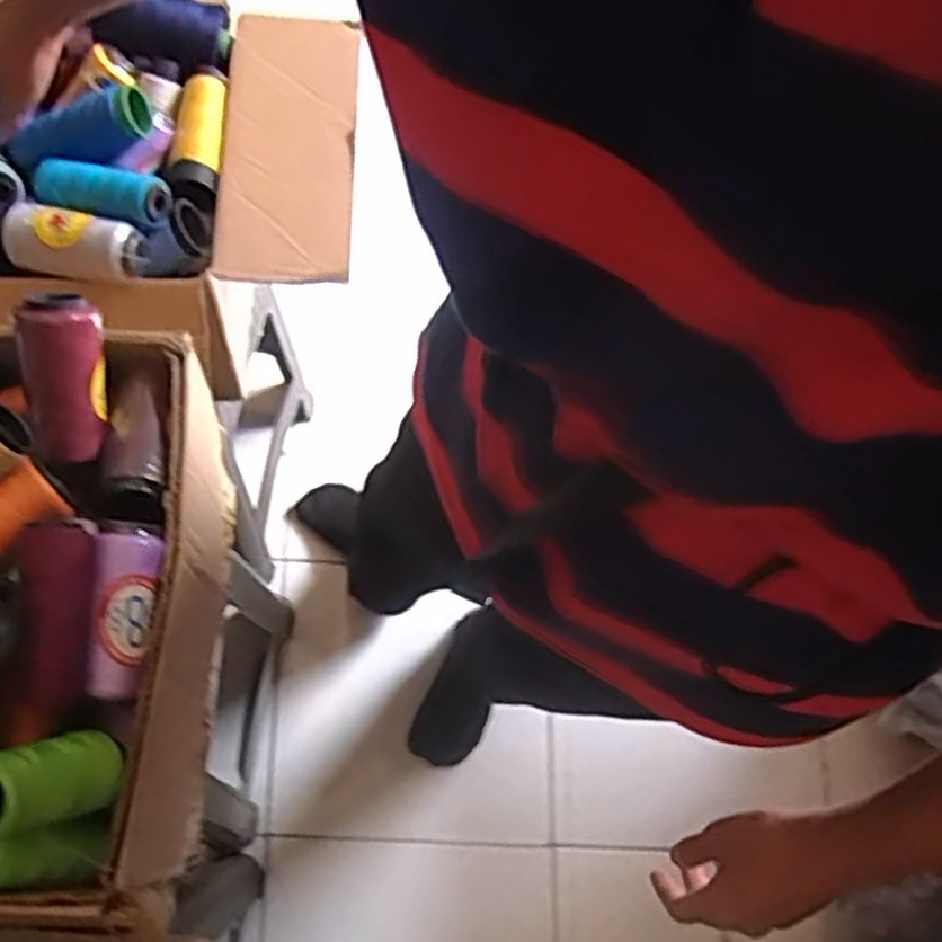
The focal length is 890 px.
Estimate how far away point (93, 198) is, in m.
0.680
